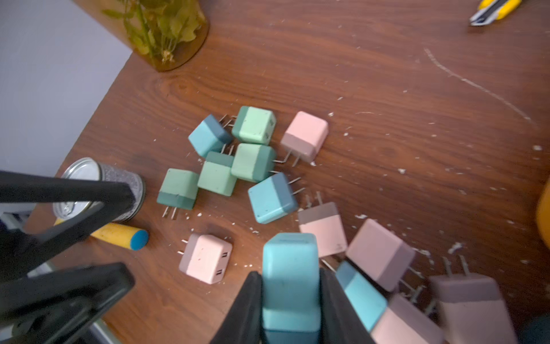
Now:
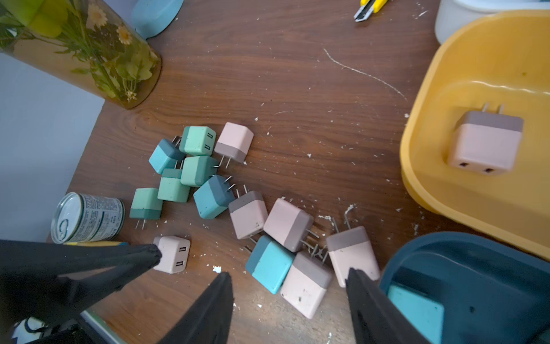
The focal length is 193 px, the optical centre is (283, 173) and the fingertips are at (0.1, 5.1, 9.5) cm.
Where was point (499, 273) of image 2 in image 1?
out of view
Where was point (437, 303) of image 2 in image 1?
out of view
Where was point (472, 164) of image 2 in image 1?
out of view
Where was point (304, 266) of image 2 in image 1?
[407, 314]
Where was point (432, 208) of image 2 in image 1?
out of view
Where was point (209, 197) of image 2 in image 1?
[271, 199]
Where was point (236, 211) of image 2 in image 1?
[310, 224]
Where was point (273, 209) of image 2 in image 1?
[362, 232]
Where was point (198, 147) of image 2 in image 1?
[258, 134]
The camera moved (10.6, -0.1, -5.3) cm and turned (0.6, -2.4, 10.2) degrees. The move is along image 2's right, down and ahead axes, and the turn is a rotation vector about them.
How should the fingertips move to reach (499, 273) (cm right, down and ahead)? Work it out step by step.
Match in image 1: out of view, so can't triangulate
Depth ≈ 16.3 cm
Right of the camera ≈ 18.3 cm
Down from the camera ≈ 7.9 cm
From the fingertips = (right, down, depth) - fingertips = (18.3, 7.9, 16.3) - (0.1, 5.1, 9.5) = (18.2, 2.8, 6.8) cm
If I closed now, would that point be between the fingertips? no
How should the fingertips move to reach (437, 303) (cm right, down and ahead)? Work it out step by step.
Match in image 1: out of view, so can't triangulate
Depth ≈ 15.8 cm
Right of the camera ≈ 12.6 cm
Down from the camera ≈ 10.0 cm
From the fingertips = (right, down, depth) - fingertips = (12.6, 10.0, 15.8) - (0.1, 5.1, 9.5) = (12.5, 4.9, 6.3) cm
If I closed now, would that point be between the fingertips? no
